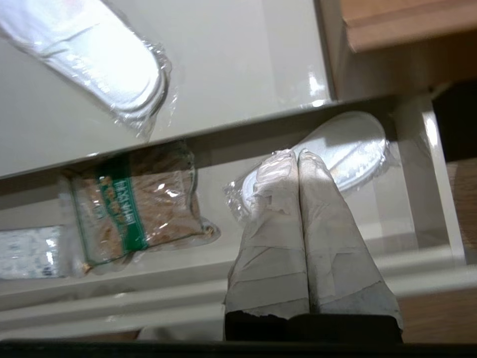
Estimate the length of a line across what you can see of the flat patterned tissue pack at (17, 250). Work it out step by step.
True size: about 10.0 cm
Edge pixels: (16, 229), (20, 279)
Size in the image = sqrt((20 - 16)^2 + (279 - 229)^2) = 50 px
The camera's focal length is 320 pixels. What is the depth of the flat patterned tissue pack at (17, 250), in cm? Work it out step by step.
Depth = focal length * true size / size in the image = 320 * 10.0 / 50 = 64.0 cm
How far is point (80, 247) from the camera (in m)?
0.59
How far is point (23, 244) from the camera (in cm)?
63.7
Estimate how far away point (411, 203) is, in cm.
56.3
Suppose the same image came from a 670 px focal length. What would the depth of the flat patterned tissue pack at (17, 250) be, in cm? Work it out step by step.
Depth = focal length * true size / size in the image = 670 * 10.0 / 50 = 134.0 cm
